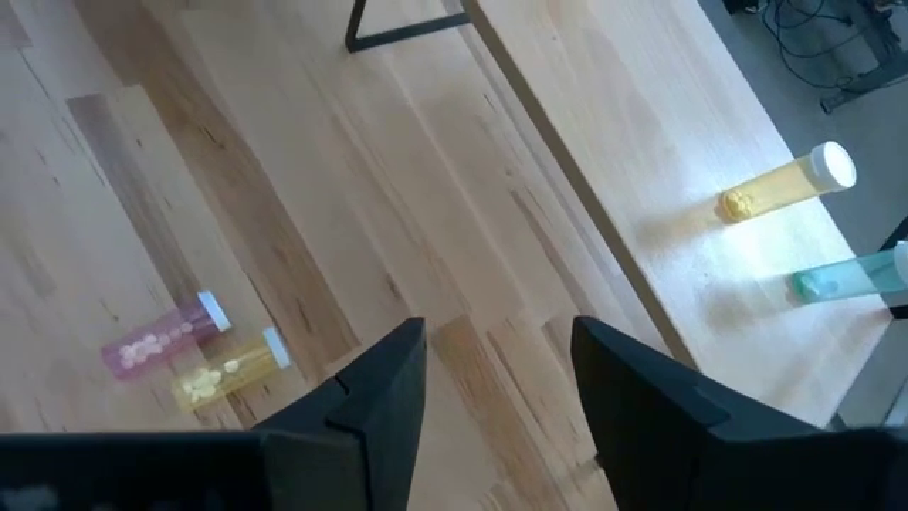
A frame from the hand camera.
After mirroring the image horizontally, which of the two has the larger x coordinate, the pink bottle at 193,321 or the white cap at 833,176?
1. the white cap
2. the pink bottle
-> 2
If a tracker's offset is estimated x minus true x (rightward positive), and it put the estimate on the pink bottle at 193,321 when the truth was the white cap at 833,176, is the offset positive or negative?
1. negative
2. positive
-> 1
